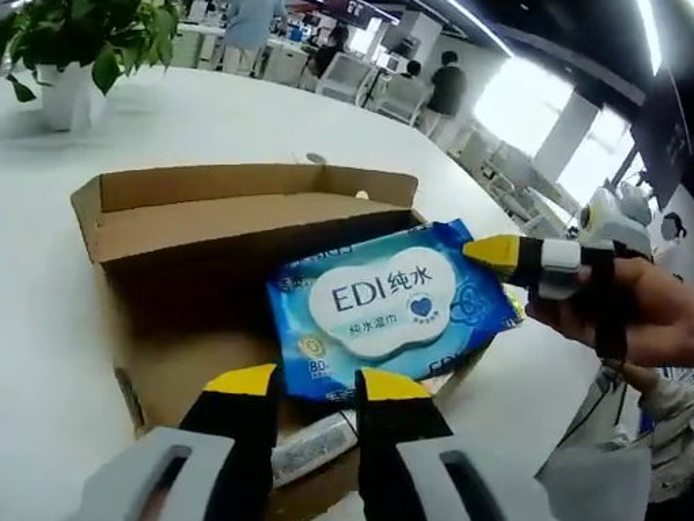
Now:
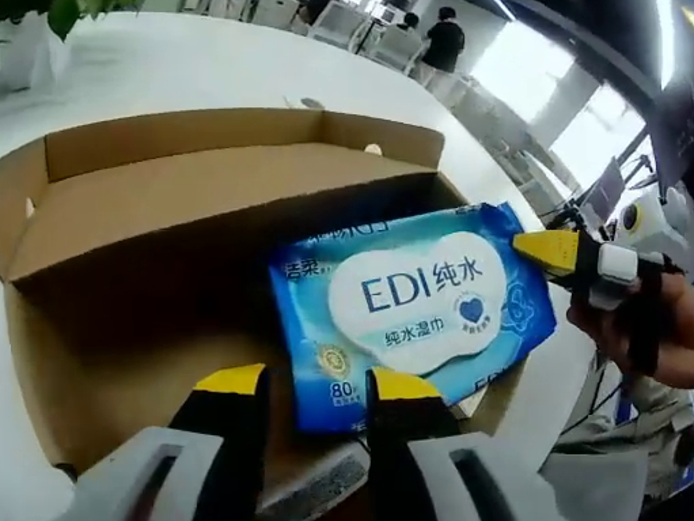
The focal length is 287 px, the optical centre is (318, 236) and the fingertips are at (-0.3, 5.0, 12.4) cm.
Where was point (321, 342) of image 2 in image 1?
[302, 333]
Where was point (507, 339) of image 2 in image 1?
[458, 330]
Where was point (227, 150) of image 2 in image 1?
[246, 197]
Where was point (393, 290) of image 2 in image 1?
[355, 294]
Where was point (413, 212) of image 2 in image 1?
[376, 236]
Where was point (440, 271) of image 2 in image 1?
[394, 278]
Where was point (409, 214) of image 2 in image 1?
[372, 238]
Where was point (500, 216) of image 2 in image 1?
[451, 231]
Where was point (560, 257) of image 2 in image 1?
[503, 257]
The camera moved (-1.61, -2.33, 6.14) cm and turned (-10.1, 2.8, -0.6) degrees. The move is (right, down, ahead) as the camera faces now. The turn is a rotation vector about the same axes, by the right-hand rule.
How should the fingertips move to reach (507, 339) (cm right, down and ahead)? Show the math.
Same point in image 1: (458, 330)
Lens distortion: too large to triangulate
Estimated depth: about 13.0 cm
Right of the camera: about 10.8 cm
Down from the camera: about 5.9 cm
Offset = (right, down, depth) - fingertips = (10.8, 5.9, 13.0) - (-0.3, 5.0, 12.4) = (11.1, 0.9, 0.6) cm
Is that point where the fingertips would close? no
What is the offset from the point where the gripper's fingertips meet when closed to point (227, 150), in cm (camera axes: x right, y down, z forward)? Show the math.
Same point in image 1: (246, 197)
Lens distortion: small
Corrected for the turn = (246, 197) rotated by (10.1, -2.8, 0.6) degrees = (228, 142)
Parallax in y = 142 - 150 = -8 px, too small to triangulate
Estimated depth: about 24.8 cm
Right of the camera: about -8.4 cm
Down from the camera: about -7.9 cm
Offset = (right, down, depth) - fingertips = (-8.4, -7.9, 24.8) - (-0.3, 5.0, 12.4) = (-8.1, -12.9, 12.4) cm
Is that point where the fingertips would close? no
